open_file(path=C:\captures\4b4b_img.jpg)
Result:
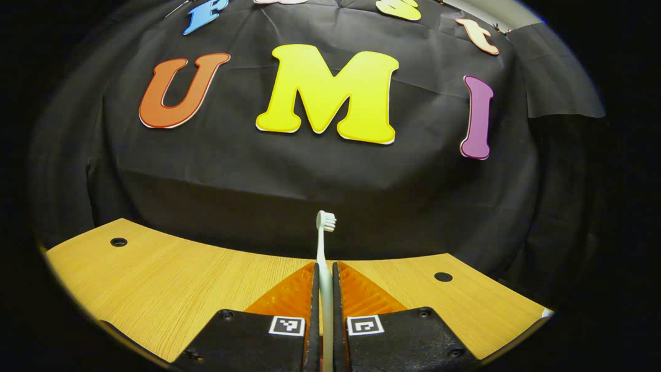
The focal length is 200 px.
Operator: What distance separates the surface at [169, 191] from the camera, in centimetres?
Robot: 37
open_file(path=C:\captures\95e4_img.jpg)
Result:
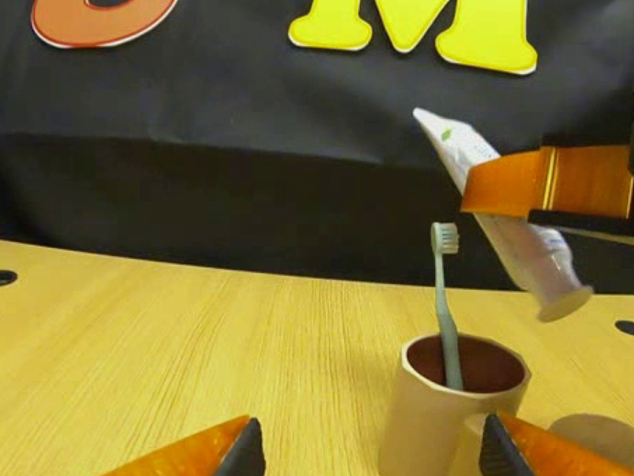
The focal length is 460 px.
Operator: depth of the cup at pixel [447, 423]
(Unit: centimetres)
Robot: 20
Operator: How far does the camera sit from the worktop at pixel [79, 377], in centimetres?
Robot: 29
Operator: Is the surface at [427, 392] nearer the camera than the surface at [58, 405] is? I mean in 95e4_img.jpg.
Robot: Yes.
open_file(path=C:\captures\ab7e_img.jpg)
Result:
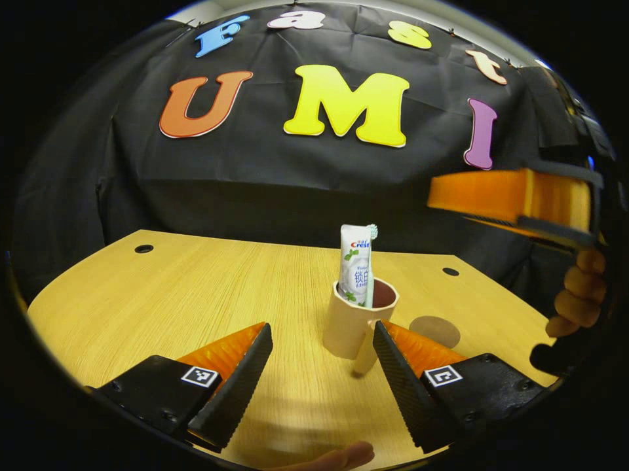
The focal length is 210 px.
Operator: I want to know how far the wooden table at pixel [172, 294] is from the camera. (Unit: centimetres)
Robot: 27
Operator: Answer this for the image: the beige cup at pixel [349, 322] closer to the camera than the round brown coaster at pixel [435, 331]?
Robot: Yes.
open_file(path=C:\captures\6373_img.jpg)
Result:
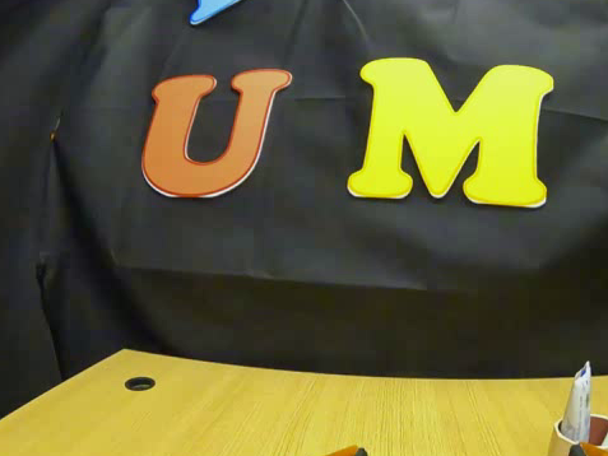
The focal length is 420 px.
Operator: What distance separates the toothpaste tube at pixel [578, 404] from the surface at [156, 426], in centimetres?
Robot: 49
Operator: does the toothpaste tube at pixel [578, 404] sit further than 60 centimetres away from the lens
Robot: No.
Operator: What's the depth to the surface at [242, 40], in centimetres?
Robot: 67
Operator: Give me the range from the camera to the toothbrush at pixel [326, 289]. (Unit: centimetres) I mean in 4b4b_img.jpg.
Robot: 11
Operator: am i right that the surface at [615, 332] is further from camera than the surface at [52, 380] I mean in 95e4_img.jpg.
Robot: Yes.
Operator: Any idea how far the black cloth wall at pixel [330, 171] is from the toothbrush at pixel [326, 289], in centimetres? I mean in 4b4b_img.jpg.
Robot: 33
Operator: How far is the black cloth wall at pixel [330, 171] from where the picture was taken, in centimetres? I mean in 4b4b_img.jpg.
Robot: 42
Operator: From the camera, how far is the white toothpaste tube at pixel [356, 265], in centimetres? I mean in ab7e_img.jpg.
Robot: 18
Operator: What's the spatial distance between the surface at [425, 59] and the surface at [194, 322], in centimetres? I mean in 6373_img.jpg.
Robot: 59
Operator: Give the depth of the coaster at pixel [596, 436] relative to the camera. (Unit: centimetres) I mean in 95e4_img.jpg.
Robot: 26
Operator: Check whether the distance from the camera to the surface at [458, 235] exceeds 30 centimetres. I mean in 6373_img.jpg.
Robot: Yes.
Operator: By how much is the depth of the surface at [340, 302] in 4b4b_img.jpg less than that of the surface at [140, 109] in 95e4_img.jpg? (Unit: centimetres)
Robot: 44
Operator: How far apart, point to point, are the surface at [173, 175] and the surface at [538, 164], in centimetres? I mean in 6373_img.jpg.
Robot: 58
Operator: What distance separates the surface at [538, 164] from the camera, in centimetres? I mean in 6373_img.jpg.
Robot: 51
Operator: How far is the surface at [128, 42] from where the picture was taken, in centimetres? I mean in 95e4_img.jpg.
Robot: 51
